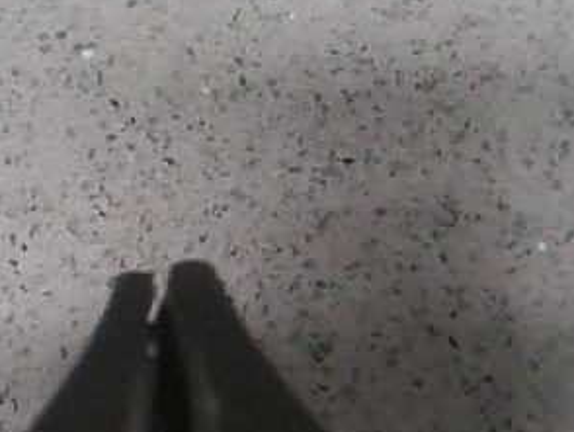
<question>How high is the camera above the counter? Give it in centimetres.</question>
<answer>23.5</answer>
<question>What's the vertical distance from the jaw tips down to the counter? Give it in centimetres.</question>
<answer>11.5</answer>
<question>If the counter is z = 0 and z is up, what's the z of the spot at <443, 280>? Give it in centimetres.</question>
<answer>0.0</answer>
